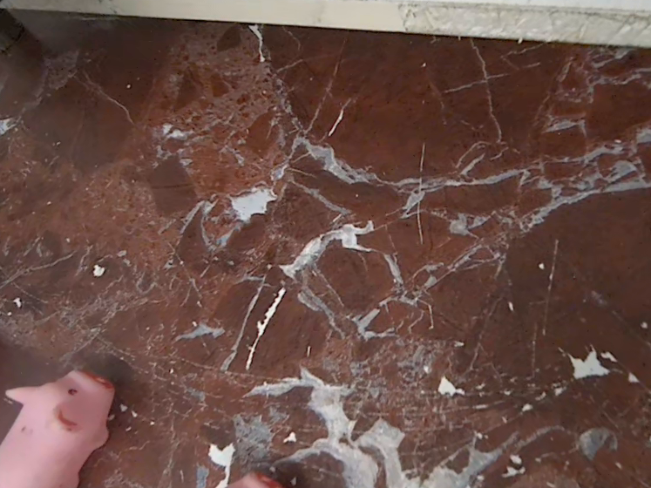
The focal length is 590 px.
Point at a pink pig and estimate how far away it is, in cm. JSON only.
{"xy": [55, 434], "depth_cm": 21.6}
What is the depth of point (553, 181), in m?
0.238
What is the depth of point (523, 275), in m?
0.224
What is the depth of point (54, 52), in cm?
34.9
